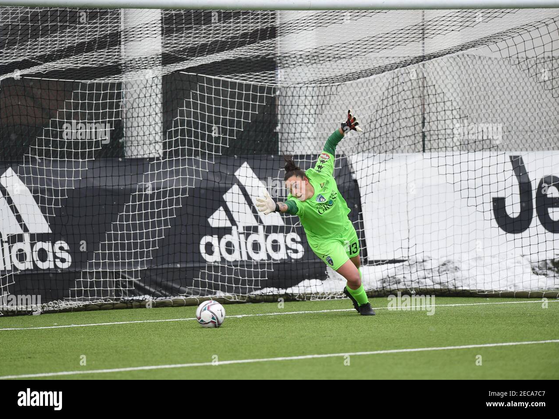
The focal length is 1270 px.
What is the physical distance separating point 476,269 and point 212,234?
397 centimetres

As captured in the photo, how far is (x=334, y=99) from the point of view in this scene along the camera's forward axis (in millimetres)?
24248

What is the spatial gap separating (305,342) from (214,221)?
814 centimetres

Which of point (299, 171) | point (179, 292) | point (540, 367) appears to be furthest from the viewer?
point (179, 292)

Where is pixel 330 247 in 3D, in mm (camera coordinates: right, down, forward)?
(578, 425, 14296)

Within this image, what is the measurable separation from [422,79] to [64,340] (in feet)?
41.6

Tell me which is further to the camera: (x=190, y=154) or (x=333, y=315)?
(x=190, y=154)

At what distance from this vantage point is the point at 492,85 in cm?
2399

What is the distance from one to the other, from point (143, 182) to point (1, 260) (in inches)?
102

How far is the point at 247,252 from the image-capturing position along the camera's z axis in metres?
19.0

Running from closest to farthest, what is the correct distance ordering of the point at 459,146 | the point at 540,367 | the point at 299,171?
the point at 540,367, the point at 299,171, the point at 459,146

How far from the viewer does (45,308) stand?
1729 centimetres

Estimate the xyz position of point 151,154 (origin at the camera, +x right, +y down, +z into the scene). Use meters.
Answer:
(-2.14, -0.93, 21.32)

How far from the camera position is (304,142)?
23.6 metres

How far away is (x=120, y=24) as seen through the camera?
1503 cm

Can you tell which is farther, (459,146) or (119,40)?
(459,146)

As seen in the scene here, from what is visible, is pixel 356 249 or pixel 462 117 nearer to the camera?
pixel 356 249

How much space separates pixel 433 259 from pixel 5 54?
7446 millimetres

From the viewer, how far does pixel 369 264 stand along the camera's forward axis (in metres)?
19.5

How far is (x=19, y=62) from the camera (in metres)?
15.7

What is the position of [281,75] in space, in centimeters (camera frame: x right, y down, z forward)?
(3, -207, 1967)

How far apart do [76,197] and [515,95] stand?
962cm

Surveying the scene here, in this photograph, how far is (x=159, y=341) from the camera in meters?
11.7
